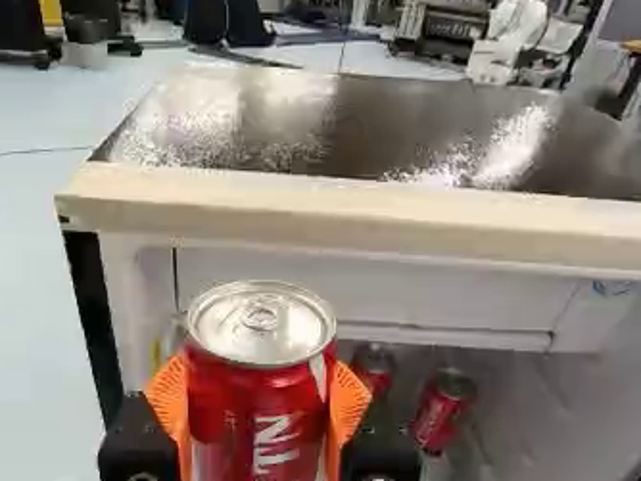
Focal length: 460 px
<question>what is the distance from camera to pixel x=79, y=0 minus the distance to pixel x=33, y=225
Give it in m.</question>
<answer>2.21 metres</answer>
<question>how far away is pixel x=87, y=69 from the camera in this shot
Give it in m.</question>
<answer>3.99 metres</answer>
<question>Looking at this photo, what's the depth of pixel x=624, y=397 in m?</question>
<answer>0.41 metres</answer>
<question>Tell me whether pixel x=601, y=156 is closer to the camera than pixel x=524, y=35. True or false?</question>
<answer>True</answer>
<question>If I'm looking through this camera, how far away is pixel x=553, y=301 in m?</question>
<answer>0.41 metres</answer>
<question>Estimate how far pixel x=553, y=301 lies from pixel x=79, y=0 in the physical scene. Give it in m.</question>
<answer>4.60 metres</answer>
